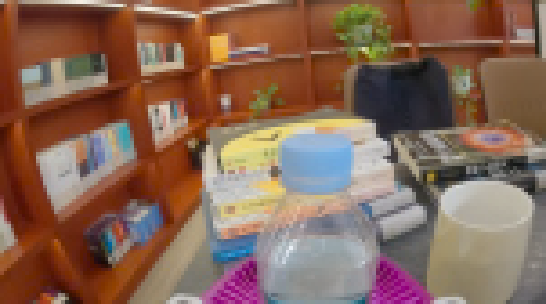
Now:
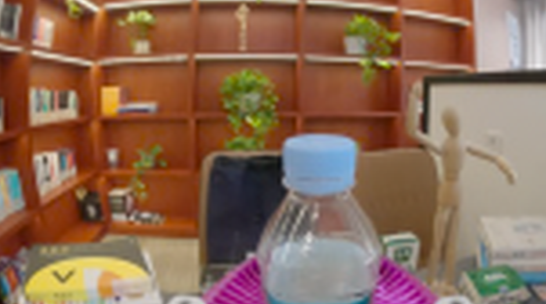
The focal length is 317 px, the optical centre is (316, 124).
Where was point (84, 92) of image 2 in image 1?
[190, 43]
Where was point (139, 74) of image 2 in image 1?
[246, 19]
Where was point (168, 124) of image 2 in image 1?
[281, 64]
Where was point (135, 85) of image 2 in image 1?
[244, 29]
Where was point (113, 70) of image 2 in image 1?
[219, 19]
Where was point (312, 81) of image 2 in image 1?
[421, 11]
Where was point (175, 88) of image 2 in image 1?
[286, 28]
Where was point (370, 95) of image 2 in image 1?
[475, 23]
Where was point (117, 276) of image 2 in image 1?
[334, 126]
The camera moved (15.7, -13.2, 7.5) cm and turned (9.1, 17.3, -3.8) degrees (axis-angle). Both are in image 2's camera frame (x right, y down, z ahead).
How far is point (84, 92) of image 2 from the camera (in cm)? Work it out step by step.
In image 1: (190, 43)
Lens distortion: too large to triangulate
Depth ~ 196.4 cm
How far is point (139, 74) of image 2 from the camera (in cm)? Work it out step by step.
In image 1: (246, 19)
Lens distortion: too large to triangulate
Depth ~ 213.4 cm
